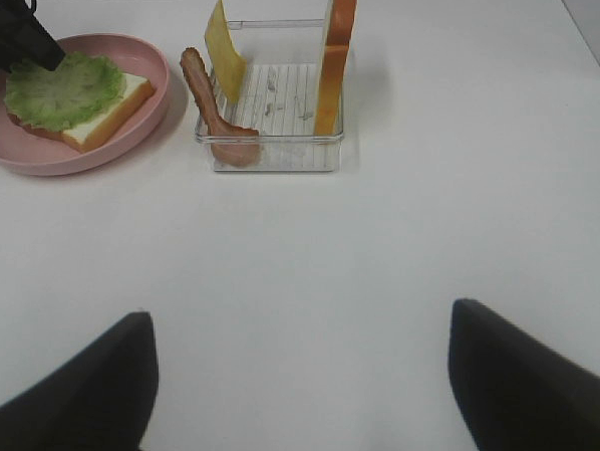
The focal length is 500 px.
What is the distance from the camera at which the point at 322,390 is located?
1.128 feet

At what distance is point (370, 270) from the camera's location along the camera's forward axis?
399 millimetres

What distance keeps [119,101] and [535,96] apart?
1.387ft

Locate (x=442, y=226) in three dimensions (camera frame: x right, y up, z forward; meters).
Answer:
(0.120, -0.001, 0.422)

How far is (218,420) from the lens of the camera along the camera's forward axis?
1.102ft

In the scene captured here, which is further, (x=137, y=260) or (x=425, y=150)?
(x=425, y=150)

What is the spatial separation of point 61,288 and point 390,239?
26.8cm

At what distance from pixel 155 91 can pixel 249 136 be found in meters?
0.148

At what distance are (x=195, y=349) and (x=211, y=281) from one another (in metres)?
0.056

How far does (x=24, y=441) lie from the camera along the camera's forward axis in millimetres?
69

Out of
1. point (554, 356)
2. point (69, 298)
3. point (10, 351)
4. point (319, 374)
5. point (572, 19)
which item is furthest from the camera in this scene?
point (572, 19)

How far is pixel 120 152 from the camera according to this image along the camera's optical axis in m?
0.480

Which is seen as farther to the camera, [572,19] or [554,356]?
[572,19]

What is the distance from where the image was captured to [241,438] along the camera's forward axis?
328 millimetres

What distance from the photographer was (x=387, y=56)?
1.876ft

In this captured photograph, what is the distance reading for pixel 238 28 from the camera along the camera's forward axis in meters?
0.544

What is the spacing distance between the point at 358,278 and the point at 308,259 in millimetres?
43

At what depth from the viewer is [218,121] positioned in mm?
450

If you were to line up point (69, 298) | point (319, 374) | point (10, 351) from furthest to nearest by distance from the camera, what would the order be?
point (69, 298) → point (10, 351) → point (319, 374)

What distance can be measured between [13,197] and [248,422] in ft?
1.011

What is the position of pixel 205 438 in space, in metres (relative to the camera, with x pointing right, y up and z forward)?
(-0.061, -0.137, 0.329)

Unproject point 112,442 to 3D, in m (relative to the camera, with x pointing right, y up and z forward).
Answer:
(-0.035, -0.040, 0.095)

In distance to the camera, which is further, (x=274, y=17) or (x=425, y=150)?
(x=274, y=17)
